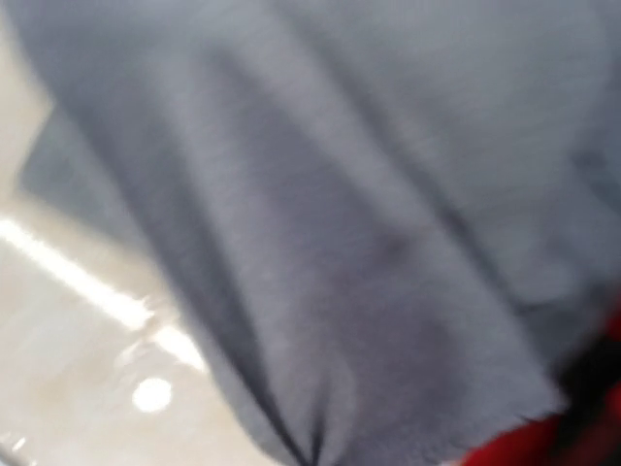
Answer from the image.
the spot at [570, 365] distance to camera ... 0.17 meters
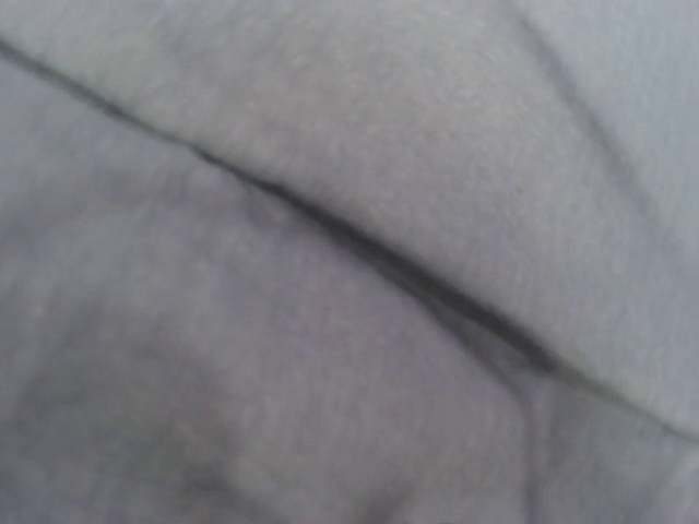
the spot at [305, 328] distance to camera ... 0.11 meters
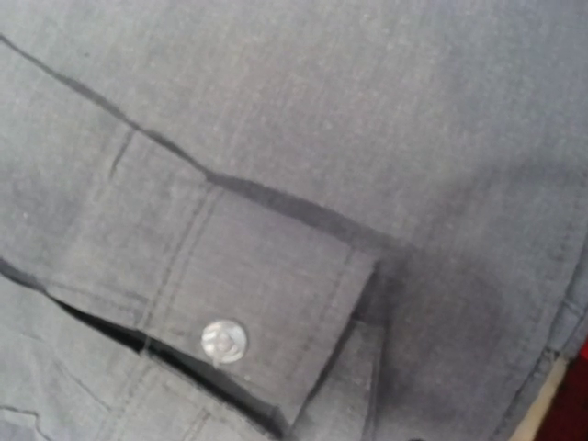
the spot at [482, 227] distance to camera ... 0.12 meters
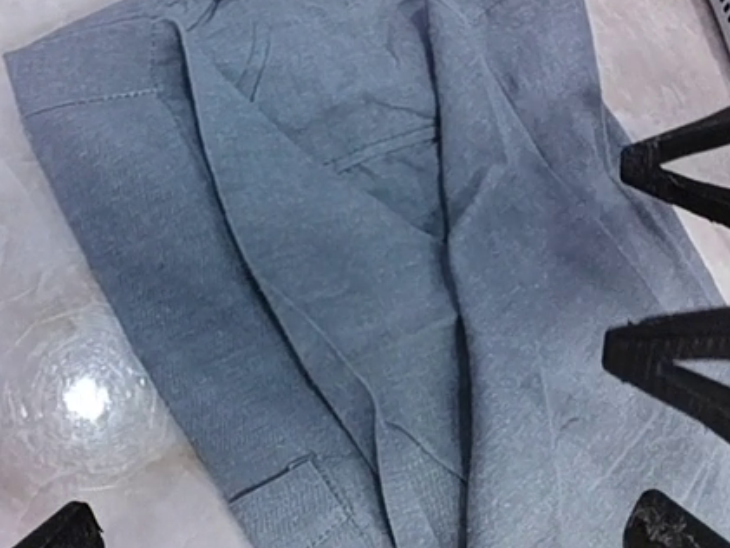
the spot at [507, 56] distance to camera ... 0.25 meters
